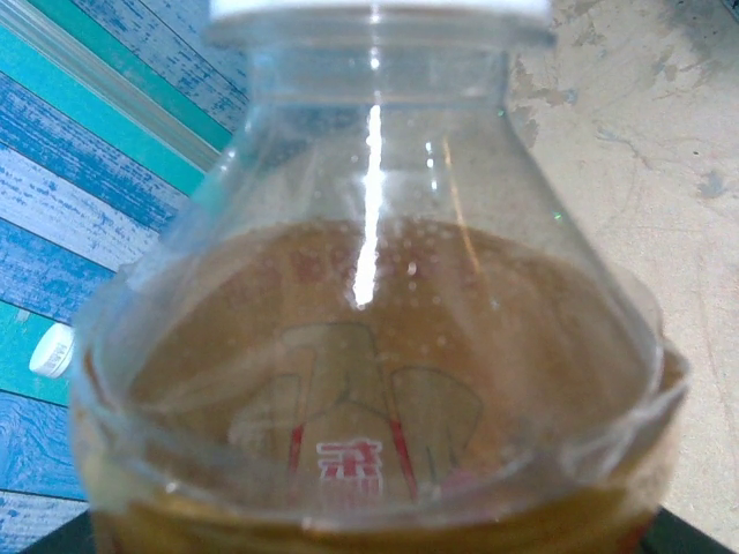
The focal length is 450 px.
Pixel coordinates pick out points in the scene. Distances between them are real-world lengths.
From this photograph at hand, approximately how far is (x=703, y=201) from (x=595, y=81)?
0.540ft

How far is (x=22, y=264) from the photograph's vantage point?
549 mm

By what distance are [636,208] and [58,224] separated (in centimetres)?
66.8

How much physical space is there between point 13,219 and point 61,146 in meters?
0.14

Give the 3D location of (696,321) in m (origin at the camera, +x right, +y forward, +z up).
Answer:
(0.191, 0.262, -0.026)

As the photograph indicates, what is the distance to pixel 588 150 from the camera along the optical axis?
36.8 centimetres

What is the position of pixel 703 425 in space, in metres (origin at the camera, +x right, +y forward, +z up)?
(0.177, 0.238, -0.079)

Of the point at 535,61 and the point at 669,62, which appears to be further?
the point at 535,61

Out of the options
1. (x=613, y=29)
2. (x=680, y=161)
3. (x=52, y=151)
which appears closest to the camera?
(x=680, y=161)

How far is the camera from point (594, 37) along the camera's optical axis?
0.43 m

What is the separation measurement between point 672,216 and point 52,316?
2.168 feet

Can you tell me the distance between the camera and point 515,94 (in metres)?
0.45

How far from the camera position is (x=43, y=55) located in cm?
64.5

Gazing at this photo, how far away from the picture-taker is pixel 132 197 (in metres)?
0.69

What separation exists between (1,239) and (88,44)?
32.5cm

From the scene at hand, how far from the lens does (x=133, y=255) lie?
2.188 ft

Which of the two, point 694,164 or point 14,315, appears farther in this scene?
point 14,315

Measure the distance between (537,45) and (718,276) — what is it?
307mm

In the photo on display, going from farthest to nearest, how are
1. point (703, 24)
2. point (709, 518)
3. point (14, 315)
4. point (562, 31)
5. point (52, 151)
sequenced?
1. point (52, 151)
2. point (14, 315)
3. point (562, 31)
4. point (703, 24)
5. point (709, 518)

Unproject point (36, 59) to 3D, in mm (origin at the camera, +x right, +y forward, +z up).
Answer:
(-478, 636, 311)

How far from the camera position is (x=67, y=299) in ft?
1.90

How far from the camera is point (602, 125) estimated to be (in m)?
0.37

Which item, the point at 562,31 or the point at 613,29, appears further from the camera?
the point at 562,31
